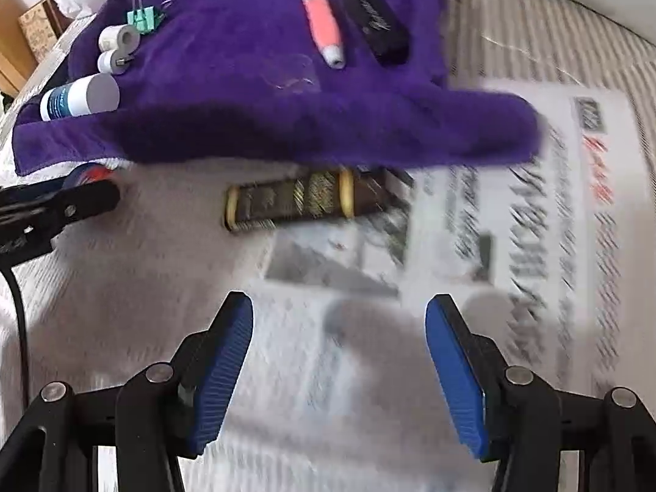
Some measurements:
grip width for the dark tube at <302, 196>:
2.4 centimeters.
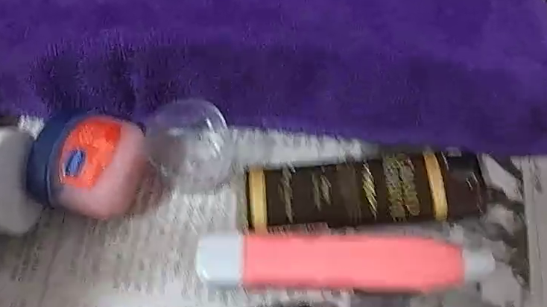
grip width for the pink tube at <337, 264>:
1.6 centimeters.
